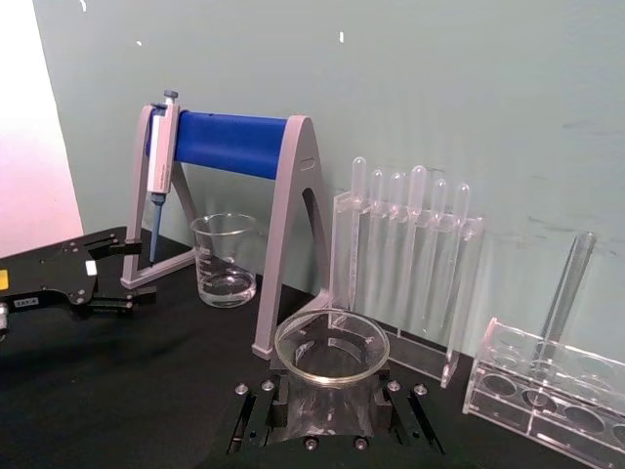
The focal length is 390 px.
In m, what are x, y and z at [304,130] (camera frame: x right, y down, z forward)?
(-0.006, -0.112, 0.414)

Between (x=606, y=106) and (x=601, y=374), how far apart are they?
25.8 cm

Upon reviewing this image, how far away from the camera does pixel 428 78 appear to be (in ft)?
1.333

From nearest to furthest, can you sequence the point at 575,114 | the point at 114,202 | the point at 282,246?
the point at 575,114 → the point at 282,246 → the point at 114,202

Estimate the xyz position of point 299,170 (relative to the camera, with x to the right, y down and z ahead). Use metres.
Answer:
(-0.012, -0.071, 0.424)

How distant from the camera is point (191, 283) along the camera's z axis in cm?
61.9

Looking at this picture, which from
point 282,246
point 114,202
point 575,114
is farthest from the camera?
point 114,202

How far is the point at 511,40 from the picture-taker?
35.2 cm

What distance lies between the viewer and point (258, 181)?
2.000 ft

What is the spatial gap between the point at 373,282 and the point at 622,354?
268 millimetres

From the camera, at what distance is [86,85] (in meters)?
0.831

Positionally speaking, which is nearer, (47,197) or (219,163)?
(219,163)

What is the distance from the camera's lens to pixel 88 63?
2.620 ft

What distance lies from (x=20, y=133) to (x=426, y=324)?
99.5cm

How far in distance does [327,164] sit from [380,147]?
3.25 inches

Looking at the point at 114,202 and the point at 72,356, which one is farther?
the point at 114,202

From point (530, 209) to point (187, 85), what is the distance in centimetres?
54.4

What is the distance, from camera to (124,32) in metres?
0.698

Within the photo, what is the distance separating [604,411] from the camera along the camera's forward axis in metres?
0.377

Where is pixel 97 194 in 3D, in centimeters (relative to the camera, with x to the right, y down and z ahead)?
(-53.3, -10.0, 95.7)

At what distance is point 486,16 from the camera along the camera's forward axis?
14.08 inches

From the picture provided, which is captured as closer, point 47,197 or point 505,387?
point 505,387

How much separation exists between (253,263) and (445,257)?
27.9 centimetres
